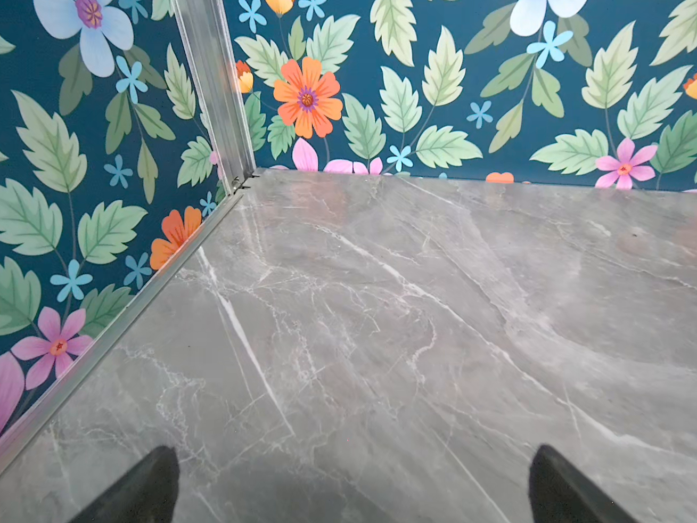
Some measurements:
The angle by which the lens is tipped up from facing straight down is 53°.
